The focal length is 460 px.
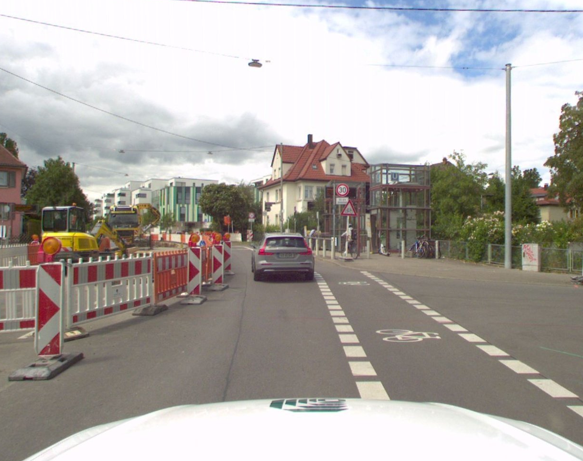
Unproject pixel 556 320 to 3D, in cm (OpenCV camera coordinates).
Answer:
(457, 152, 791)

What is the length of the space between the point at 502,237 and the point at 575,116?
1230 inches

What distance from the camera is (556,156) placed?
4700cm

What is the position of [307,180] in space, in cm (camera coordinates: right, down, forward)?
(198, -579, 5419)

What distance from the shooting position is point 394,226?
2565cm

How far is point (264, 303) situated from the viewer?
9.74m

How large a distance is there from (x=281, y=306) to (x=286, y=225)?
45842mm

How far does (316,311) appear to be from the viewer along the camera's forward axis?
8696 mm

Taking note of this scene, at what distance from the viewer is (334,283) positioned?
43.7ft

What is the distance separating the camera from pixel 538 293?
11621 millimetres

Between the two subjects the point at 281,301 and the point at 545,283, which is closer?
the point at 281,301

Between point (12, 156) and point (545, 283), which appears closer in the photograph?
point (545, 283)

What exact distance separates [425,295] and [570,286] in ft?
19.0

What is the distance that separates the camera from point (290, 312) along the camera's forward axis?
860cm

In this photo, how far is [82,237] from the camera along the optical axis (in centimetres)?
1648

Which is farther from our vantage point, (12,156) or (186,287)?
(12,156)

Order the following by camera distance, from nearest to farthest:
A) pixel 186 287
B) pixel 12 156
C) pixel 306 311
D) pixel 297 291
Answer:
pixel 306 311 → pixel 186 287 → pixel 297 291 → pixel 12 156

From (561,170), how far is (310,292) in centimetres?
4436

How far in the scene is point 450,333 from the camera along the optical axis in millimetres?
6811

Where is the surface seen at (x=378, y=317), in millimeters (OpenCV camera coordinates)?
(1514, 1484, 8019)

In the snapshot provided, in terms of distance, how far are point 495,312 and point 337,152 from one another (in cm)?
4936

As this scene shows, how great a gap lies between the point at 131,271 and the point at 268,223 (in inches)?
2163

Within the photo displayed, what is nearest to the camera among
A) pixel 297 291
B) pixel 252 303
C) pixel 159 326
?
pixel 159 326
